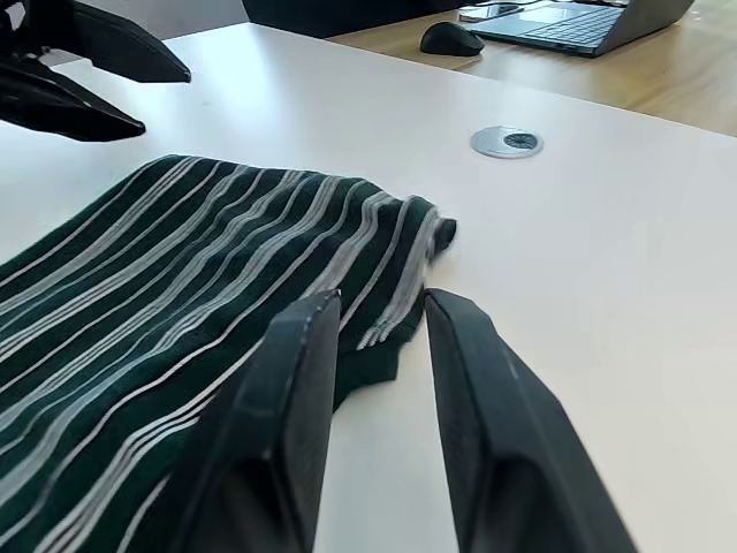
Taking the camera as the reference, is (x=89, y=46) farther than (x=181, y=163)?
No

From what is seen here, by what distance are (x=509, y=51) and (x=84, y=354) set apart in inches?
23.65

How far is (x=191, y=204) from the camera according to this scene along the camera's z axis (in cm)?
23.9

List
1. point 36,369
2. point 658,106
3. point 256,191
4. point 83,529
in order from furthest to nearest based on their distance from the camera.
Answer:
1. point 658,106
2. point 256,191
3. point 36,369
4. point 83,529

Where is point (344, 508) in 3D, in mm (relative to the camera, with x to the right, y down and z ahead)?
(-10, 72, 117)

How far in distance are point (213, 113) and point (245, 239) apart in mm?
273

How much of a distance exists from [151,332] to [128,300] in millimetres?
36

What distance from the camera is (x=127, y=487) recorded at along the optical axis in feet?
0.401

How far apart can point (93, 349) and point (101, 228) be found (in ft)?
0.350

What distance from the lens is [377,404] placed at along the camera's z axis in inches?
5.51

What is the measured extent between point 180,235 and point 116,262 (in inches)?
1.53

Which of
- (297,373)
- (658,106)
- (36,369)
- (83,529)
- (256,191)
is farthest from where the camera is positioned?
(658,106)

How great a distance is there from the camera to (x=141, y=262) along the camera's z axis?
0.693 ft

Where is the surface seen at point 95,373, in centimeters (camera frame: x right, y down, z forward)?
(-12.4, 3.6, 15.5)

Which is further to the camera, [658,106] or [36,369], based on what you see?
[658,106]

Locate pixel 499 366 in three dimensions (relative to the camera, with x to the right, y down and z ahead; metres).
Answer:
(0.023, 0.014, 0.064)

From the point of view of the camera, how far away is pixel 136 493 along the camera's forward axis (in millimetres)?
121

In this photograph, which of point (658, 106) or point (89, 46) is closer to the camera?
point (89, 46)

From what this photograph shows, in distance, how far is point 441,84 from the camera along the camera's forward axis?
15.86 inches

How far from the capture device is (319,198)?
0.700 feet

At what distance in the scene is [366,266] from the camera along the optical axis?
7.05 inches

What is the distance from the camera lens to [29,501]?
12.0 cm

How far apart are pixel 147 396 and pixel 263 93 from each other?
411 mm
